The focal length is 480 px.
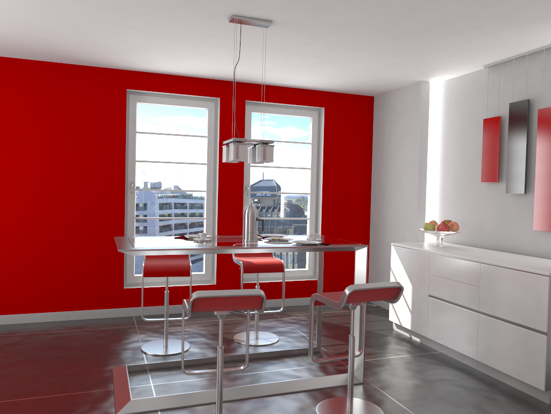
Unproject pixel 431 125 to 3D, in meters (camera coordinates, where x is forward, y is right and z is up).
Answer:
(5.30, 1.74, 0.90)

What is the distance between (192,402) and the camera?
9.93 ft

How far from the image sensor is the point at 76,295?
4.91 metres

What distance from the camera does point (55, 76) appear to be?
4.77 metres

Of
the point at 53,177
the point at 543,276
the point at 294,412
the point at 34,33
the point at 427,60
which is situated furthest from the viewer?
the point at 53,177

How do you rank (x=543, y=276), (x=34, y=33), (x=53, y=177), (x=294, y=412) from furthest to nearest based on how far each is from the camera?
1. (x=53, y=177)
2. (x=34, y=33)
3. (x=543, y=276)
4. (x=294, y=412)

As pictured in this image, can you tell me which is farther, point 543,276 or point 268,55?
point 268,55

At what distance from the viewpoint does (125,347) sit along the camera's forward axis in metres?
4.08

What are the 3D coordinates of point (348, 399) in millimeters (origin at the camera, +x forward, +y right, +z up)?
(2954, 455, -1191)

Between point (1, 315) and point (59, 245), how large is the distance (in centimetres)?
85

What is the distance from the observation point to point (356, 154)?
5.98 meters

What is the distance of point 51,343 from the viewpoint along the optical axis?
13.7ft

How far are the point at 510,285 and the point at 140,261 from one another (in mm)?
3659

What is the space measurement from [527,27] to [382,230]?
289 cm

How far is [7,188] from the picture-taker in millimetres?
4659

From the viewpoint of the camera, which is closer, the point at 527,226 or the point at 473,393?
the point at 473,393

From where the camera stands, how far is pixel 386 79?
513 centimetres

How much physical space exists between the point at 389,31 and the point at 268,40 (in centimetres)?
97

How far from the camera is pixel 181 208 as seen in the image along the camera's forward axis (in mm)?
5376

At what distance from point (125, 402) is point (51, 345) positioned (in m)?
1.52

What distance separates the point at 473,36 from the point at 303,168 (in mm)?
2626

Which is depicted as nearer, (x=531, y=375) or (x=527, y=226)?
(x=531, y=375)

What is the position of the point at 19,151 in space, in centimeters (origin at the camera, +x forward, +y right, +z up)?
(469, -251, 54)
